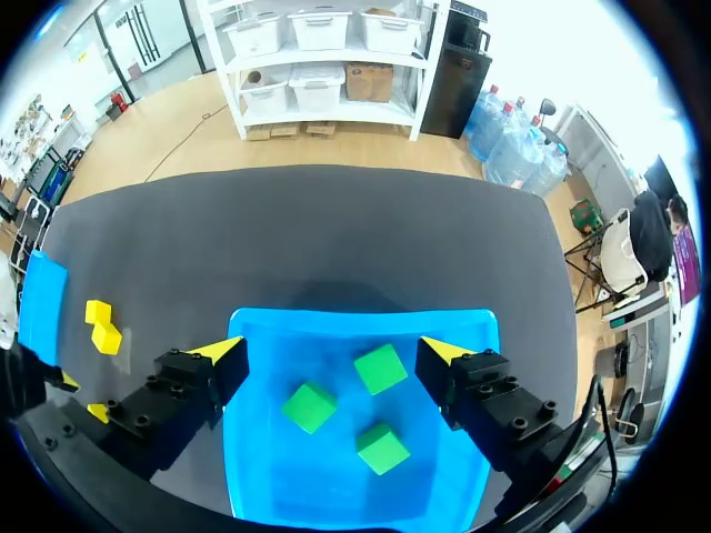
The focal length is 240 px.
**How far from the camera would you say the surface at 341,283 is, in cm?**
21.0 cm.

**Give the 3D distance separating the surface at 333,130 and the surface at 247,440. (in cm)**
143.5 cm.

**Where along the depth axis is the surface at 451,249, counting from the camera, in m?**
0.225 m.

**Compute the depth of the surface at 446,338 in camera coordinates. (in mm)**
168 mm.

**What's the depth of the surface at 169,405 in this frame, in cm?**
4.5 cm.

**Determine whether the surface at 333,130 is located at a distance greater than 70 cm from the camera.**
Yes.

